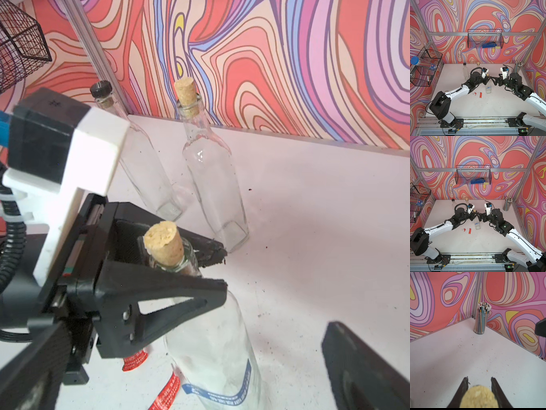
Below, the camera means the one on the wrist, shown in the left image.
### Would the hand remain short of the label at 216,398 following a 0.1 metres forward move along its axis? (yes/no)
no

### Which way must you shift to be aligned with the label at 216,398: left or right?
right

